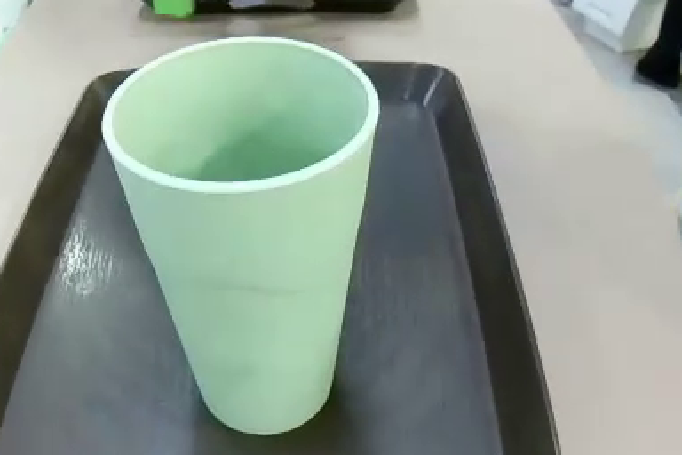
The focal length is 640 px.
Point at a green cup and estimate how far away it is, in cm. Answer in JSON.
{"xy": [242, 239], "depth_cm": 18.2}
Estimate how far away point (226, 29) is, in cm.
58.1
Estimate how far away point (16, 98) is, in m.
0.525
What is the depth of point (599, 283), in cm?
35.9
